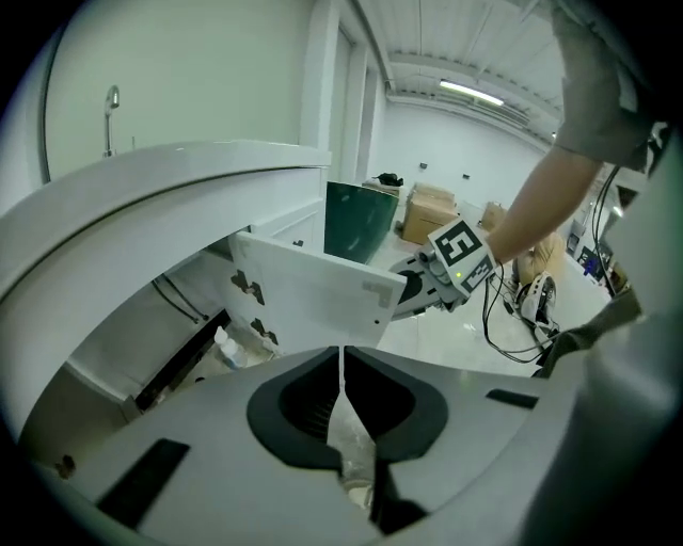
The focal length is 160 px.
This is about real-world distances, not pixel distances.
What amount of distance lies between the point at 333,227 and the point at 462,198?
4416mm

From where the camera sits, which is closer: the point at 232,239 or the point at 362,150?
the point at 232,239

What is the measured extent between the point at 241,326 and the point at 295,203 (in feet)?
1.567

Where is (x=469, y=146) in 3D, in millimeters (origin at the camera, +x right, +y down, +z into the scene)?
(3052, -2997, 2634)

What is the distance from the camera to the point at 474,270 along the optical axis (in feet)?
0.551

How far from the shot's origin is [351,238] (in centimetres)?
82.8

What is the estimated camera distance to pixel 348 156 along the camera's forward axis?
1918 millimetres

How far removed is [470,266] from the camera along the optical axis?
0.545ft

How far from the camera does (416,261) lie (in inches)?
10.07

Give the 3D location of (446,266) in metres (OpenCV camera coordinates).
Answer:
(0.141, -0.008, 0.192)

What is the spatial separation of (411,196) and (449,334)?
1.679 meters

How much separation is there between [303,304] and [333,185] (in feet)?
1.799

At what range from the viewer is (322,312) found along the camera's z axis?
27.1cm

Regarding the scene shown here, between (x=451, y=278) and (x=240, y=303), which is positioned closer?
(x=451, y=278)

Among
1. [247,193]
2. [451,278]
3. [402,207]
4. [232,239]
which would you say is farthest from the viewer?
[402,207]

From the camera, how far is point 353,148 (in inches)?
72.93

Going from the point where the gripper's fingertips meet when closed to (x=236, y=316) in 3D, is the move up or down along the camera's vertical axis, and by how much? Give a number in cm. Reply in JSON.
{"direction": "down", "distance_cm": 9.9}

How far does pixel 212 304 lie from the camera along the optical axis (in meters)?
0.659

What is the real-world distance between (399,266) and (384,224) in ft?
2.172

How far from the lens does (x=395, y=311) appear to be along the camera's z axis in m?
0.243

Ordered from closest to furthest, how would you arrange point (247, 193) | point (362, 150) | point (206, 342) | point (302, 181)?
point (247, 193) → point (302, 181) → point (206, 342) → point (362, 150)

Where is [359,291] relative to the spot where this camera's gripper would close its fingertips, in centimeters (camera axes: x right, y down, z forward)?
(1.7, -2.7, 10.6)

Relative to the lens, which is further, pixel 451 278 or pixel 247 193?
pixel 247 193

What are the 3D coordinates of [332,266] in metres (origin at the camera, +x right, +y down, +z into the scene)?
(-0.011, -0.008, 0.210)

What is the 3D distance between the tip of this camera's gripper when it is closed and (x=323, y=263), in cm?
12.5

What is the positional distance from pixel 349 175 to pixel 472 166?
11.163 ft

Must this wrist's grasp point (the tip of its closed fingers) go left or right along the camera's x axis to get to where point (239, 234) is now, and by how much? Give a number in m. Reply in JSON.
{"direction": "left", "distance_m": 0.183}
